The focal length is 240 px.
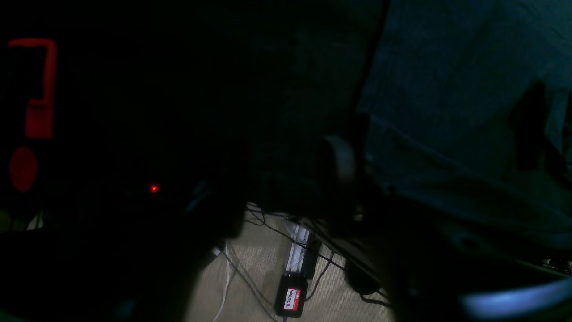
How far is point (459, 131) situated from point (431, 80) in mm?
55

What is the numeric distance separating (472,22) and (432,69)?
0.226 feet

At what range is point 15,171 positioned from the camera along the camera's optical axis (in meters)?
0.11

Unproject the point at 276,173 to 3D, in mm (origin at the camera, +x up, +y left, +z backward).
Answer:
(-8, 10, -173)

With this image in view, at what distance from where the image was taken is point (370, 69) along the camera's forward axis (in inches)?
7.59

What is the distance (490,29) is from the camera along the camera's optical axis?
232mm

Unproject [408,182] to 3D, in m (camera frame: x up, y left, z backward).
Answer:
(-0.017, -0.101, -0.208)

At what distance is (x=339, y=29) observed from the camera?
0.18 meters

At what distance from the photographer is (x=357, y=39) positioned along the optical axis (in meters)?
0.19

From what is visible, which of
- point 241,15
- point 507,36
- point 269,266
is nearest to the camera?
point 241,15

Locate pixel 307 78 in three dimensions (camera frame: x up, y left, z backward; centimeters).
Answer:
(6.2, -1.3, -17.8)

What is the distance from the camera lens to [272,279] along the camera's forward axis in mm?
899

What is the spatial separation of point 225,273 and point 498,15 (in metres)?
0.94

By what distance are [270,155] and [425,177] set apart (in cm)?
14.1

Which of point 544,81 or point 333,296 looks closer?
point 544,81

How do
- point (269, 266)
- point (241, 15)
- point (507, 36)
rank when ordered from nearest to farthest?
1. point (241, 15)
2. point (507, 36)
3. point (269, 266)

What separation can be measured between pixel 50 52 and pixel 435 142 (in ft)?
0.91

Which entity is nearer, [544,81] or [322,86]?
[322,86]

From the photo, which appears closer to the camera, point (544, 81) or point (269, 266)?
point (544, 81)

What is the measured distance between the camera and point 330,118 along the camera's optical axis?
0.18m

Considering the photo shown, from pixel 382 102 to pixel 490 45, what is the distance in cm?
14.1

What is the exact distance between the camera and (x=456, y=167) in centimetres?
22.0

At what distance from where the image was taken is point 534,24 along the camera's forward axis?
248 millimetres
